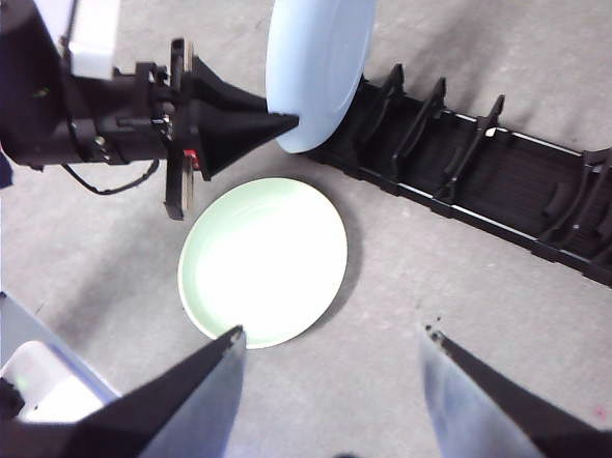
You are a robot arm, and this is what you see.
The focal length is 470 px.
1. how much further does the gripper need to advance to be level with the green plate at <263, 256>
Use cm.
Close to 39.2 cm.
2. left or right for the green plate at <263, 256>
Left, I think.
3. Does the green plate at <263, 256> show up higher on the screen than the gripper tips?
Yes.
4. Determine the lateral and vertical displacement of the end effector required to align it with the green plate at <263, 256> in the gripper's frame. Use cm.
Shift 8.9 cm left and 13.6 cm down.
